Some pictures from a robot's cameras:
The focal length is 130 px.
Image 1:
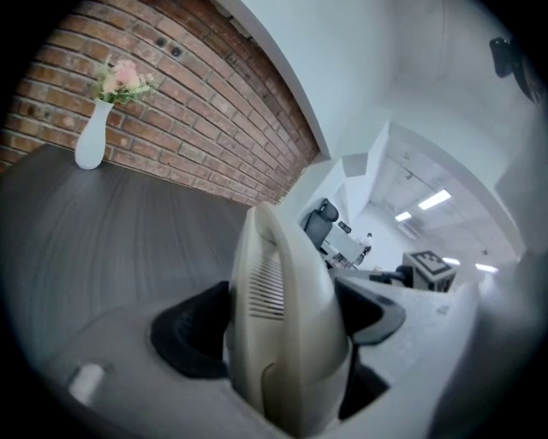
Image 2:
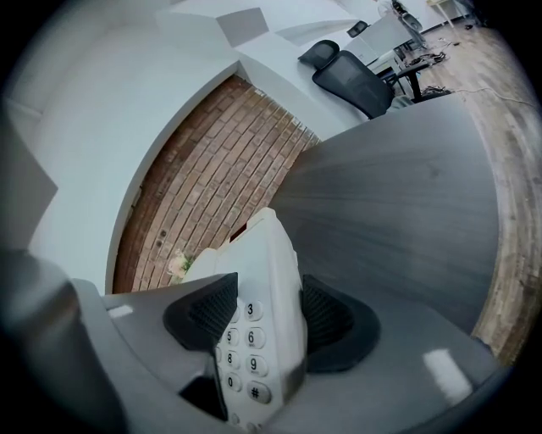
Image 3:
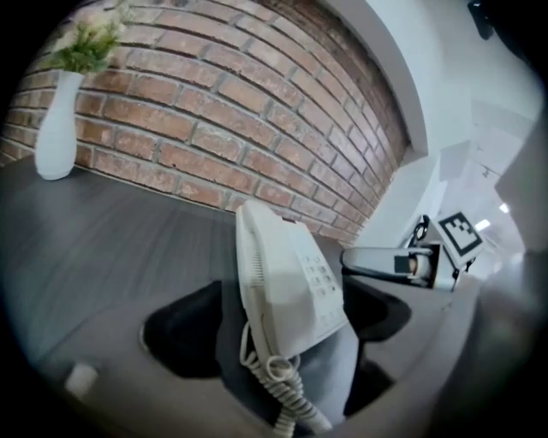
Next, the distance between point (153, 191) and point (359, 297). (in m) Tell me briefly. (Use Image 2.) Roughly 0.911 meters in a straight line.
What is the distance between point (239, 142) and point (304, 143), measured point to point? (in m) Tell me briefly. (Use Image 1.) My estimate is 0.502 meters.
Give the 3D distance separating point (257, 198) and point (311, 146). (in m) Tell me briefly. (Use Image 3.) Just about 0.206 meters.
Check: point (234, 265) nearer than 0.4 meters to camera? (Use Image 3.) Yes.
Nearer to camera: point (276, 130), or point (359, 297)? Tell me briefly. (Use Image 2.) Should be point (359, 297).
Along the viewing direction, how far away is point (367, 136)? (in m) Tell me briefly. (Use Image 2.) Roughly 0.316 meters.
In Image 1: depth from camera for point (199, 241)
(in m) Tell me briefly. Estimated at 0.334 meters.
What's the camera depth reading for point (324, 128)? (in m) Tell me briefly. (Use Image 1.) Roughly 0.672 meters.
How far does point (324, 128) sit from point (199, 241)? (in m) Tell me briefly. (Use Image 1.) ~0.871 meters
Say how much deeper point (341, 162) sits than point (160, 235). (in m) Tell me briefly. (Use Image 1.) Point (341, 162) is 0.723 meters farther back.
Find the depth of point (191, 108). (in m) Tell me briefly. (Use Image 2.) Maybe 0.499 meters.
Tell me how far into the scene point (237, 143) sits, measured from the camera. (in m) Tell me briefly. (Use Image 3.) Around 0.256 meters.
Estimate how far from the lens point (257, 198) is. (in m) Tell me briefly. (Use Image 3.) About 0.340 meters from the camera.
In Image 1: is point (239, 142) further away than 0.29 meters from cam Yes.
